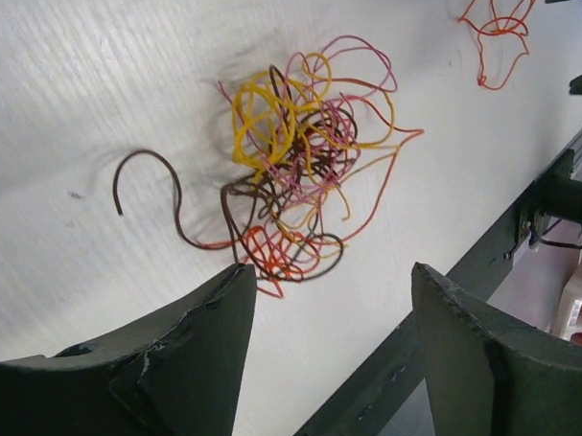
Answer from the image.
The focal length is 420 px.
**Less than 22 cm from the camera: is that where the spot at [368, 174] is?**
Nope.

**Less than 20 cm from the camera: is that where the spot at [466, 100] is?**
Nope.

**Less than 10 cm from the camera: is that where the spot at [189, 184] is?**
Nope.

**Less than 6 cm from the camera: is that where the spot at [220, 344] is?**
Nope.

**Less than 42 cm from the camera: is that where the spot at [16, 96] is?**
Yep.

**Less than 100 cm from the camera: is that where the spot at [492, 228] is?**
Yep.

